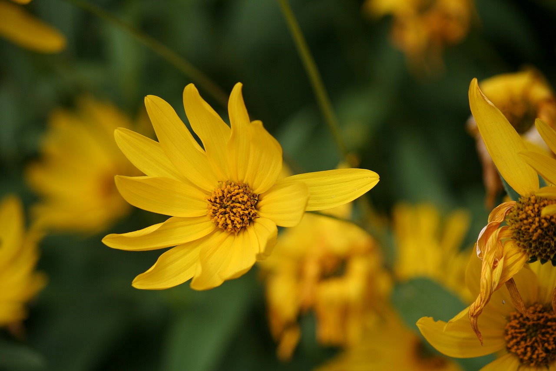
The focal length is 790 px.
sensor-to-yellow flower seen at 218,192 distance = 22 cm
spatial distance the spot at pixel 532,311 to the flower petal seen at 502,142 = 4 cm
the flower petal seen at 502,142 observed depth = 20 cm
viewer distance to the flower disc floret seen at 232,206 = 21 cm
